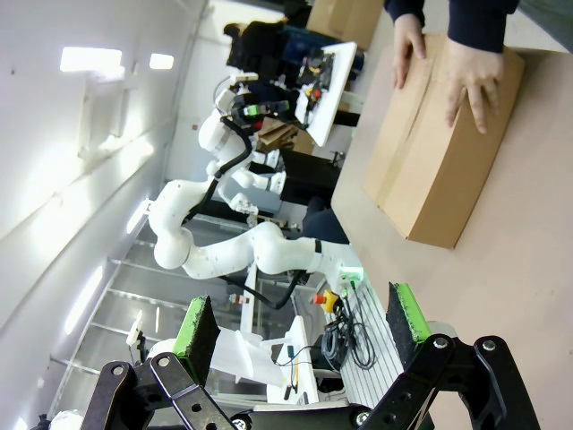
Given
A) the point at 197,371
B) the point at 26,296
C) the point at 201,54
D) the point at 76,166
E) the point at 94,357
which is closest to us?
the point at 197,371

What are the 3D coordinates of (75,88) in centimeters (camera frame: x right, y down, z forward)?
(-181.1, -114.6, 222.2)

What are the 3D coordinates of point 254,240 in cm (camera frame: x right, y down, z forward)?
(-10.6, 6.1, 107.3)

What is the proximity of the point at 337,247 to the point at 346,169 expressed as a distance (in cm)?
27.1

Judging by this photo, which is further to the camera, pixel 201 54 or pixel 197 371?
pixel 201 54

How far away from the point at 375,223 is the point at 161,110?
5.259 meters

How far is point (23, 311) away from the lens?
2.011 metres

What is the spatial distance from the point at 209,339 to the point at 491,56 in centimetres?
45.8

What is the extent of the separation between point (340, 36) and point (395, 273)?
3.548 meters

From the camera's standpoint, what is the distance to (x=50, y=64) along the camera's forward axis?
174.8cm

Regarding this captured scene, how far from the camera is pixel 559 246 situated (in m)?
0.304

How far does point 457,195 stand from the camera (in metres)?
0.468

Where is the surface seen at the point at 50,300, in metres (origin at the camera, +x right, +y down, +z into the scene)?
(-2.268, 0.754, 2.494)

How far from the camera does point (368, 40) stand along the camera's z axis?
3.408m

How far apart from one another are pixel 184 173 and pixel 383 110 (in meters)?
5.870

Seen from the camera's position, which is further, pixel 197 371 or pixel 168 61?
pixel 168 61

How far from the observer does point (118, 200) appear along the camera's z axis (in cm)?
408.3

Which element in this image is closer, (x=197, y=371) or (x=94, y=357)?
(x=197, y=371)

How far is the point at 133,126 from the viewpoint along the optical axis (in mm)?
4009

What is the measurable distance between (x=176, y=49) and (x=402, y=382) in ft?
19.391

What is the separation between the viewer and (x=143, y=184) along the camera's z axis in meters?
5.131

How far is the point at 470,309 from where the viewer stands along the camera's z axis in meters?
0.441

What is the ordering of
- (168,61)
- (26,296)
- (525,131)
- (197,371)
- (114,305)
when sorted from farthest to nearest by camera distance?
1. (168,61)
2. (114,305)
3. (26,296)
4. (525,131)
5. (197,371)
